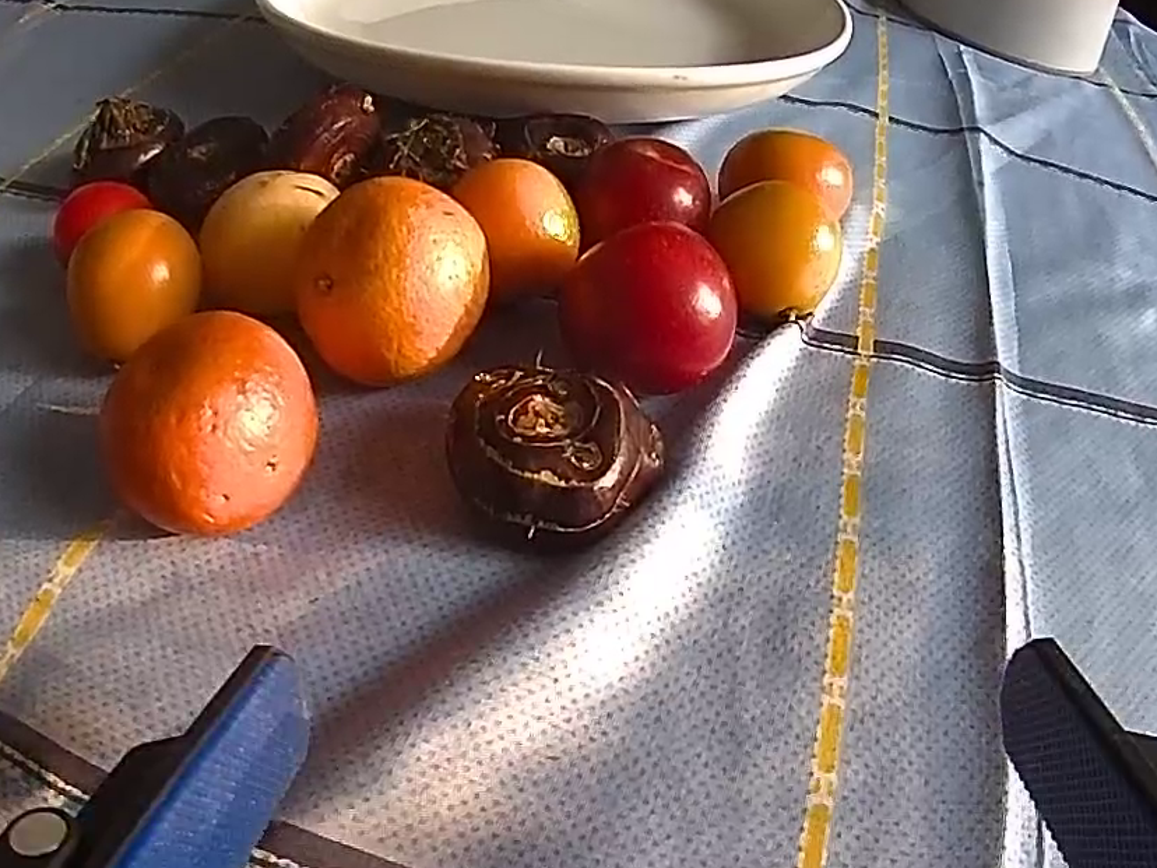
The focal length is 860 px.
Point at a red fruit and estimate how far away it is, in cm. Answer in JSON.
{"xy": [650, 317], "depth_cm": 18.8}
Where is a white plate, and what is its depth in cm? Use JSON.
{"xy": [502, 14], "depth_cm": 36.5}
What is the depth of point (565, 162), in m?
0.247
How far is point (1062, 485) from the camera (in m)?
0.201
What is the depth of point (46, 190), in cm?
24.2
